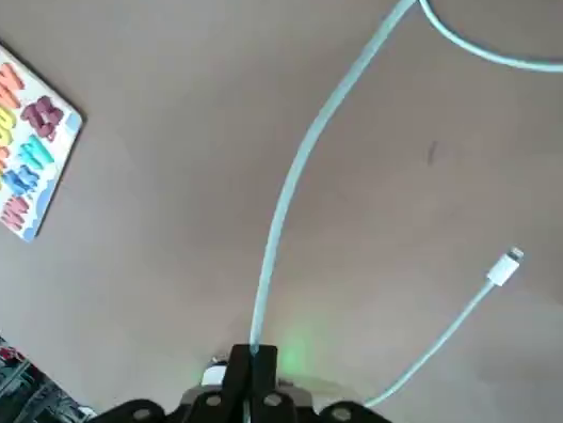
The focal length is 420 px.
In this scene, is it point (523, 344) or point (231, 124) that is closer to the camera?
point (231, 124)

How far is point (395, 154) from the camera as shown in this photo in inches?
13.01

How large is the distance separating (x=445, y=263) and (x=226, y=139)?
22.8cm

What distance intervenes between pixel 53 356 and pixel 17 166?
1.859 ft

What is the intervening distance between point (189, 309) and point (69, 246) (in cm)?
19.6

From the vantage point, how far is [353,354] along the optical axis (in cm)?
50.2

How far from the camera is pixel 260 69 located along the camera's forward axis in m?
0.329

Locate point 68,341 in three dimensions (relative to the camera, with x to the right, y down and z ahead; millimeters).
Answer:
(-424, 259, 804)

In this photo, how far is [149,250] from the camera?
0.523 m

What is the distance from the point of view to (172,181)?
436 mm

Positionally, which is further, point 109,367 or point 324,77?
point 109,367

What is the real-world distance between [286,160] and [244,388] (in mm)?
269

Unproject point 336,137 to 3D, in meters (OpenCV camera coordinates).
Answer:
(0.044, -0.060, 0.340)

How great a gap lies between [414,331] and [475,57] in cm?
28.6

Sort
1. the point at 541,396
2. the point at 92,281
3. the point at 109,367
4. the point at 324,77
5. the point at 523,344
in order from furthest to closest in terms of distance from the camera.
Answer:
the point at 109,367
the point at 92,281
the point at 541,396
the point at 523,344
the point at 324,77

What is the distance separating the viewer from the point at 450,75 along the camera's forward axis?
283 millimetres

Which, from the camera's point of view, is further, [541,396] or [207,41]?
[541,396]

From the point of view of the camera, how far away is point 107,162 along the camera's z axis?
455 mm

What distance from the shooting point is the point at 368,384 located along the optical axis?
531 mm

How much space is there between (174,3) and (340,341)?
1.290ft

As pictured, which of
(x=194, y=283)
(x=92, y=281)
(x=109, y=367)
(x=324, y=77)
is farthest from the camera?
(x=109, y=367)

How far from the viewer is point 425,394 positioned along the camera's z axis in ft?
1.641

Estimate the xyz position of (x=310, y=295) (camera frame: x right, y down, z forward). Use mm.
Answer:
(33, 95, 465)
